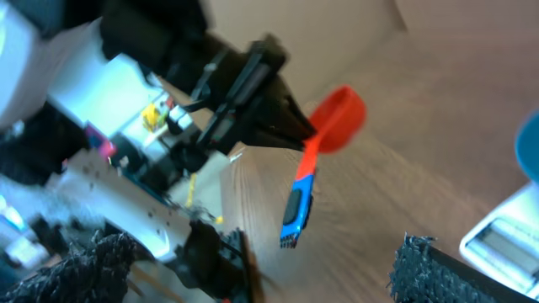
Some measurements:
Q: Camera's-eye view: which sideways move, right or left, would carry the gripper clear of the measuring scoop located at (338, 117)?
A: Left.
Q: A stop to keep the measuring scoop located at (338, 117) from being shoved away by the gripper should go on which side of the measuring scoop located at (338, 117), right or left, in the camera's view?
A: Right.
